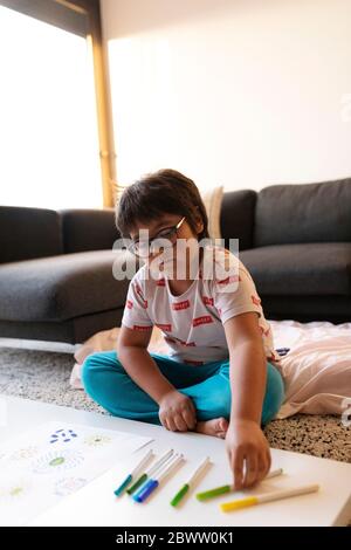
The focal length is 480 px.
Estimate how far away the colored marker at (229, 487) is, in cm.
59.3
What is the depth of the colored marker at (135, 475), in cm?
64.6
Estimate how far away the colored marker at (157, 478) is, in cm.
62.4
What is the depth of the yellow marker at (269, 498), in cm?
57.8
